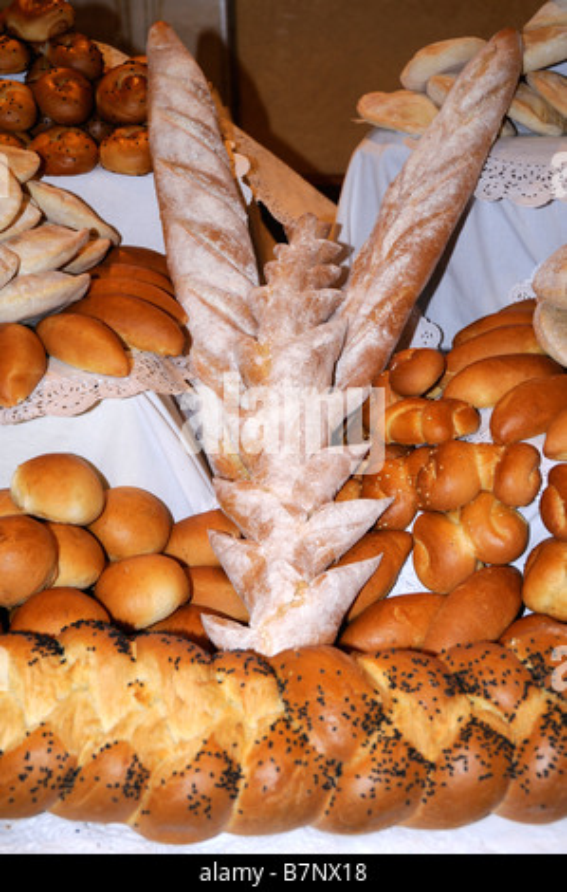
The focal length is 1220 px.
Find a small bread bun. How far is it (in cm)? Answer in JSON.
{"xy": [55, 612], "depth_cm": 105.5}
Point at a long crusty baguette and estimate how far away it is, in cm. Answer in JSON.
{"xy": [423, 207], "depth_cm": 130.8}
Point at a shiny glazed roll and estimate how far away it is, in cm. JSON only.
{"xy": [124, 93], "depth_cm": 146.3}
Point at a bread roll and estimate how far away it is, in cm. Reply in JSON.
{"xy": [137, 323], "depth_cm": 119.6}
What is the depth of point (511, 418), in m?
1.104
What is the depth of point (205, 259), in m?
1.278
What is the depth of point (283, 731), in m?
0.938
